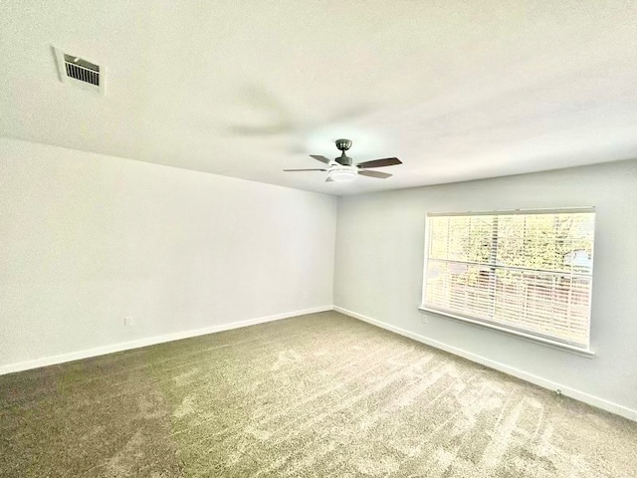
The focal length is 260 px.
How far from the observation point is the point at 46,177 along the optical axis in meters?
2.93

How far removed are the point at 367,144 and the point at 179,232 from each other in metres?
2.95

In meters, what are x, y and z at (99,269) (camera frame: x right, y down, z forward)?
(-2.74, 0.38, 3.25)

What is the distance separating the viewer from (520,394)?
2.77 metres

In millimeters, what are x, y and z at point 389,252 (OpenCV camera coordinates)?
(1279, 242, 4668)

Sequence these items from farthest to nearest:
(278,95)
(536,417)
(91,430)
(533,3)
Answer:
(536,417)
(91,430)
(278,95)
(533,3)

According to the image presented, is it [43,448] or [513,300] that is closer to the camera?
[43,448]

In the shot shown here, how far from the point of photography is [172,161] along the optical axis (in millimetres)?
3406

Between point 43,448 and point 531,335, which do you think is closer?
point 43,448

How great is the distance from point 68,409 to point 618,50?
4304 millimetres

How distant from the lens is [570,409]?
2555 millimetres

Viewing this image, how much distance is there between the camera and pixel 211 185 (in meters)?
4.03

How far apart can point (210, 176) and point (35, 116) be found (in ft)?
6.53

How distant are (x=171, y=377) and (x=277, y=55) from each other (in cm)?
316

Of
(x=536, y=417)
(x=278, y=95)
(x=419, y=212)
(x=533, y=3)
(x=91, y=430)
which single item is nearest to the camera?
(x=533, y=3)

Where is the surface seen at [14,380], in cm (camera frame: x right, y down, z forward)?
(-307, 143, 262)

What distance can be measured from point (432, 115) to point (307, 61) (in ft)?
3.28

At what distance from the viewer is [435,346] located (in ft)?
12.9

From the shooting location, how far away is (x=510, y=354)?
3229mm

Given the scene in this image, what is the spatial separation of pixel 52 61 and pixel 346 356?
3.78 metres

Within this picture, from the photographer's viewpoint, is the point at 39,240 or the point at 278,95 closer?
the point at 278,95

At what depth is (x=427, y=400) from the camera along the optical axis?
2.60 m

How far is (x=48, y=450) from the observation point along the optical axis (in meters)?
1.82
